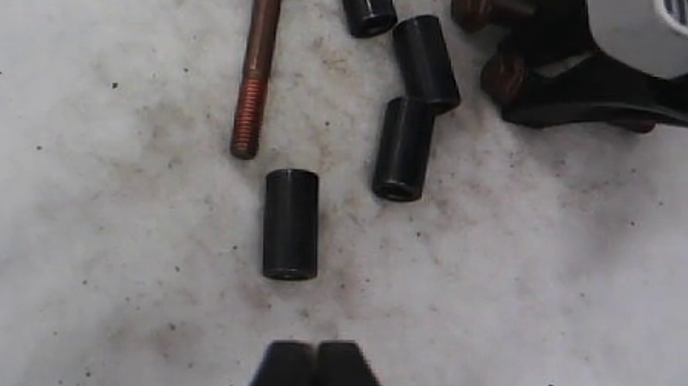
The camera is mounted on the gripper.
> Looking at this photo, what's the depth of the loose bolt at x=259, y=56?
25.7 cm
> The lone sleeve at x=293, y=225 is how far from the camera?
23.7 cm
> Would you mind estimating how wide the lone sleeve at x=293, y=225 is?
1.8 cm
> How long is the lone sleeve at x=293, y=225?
3.5 cm
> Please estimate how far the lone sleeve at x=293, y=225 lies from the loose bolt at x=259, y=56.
6.1 cm
